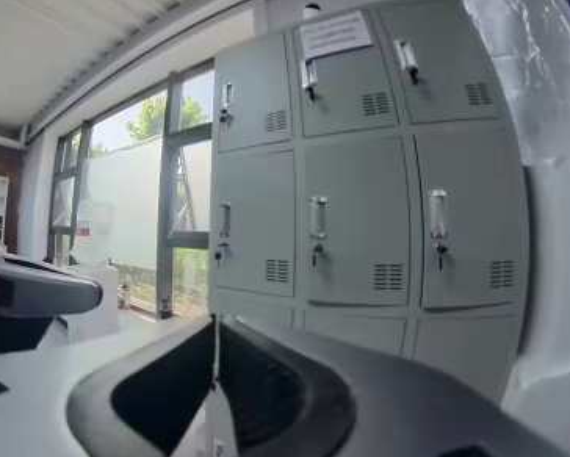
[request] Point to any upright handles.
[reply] 439,218
